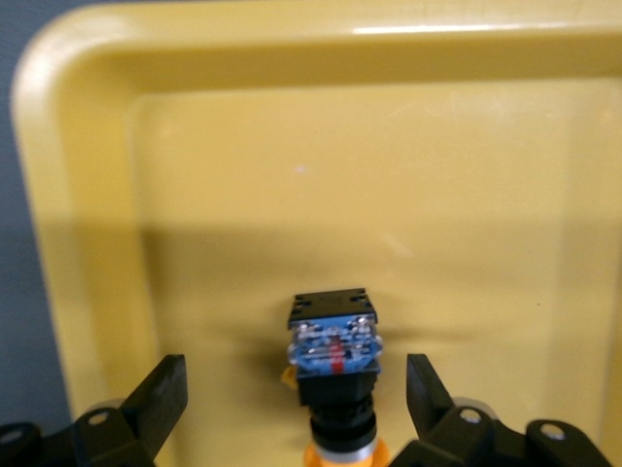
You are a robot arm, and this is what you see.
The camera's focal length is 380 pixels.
### Find the distance between the yellow-capped button and the camera.
I'd estimate 5.7in.

### Find the depth of pixel column 584, row 421.
The camera is 7.4in from pixel column 584, row 421.

### How far away from the viewer does pixel column 461, row 111 sit?
Roughly 6.2in from the viewpoint.

